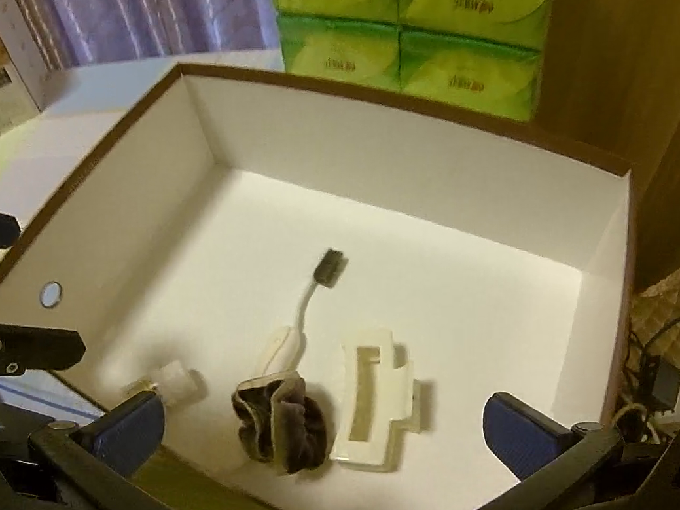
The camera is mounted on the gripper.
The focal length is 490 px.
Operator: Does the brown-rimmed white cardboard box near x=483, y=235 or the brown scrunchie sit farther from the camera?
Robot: brown-rimmed white cardboard box
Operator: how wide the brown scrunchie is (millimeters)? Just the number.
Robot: 53
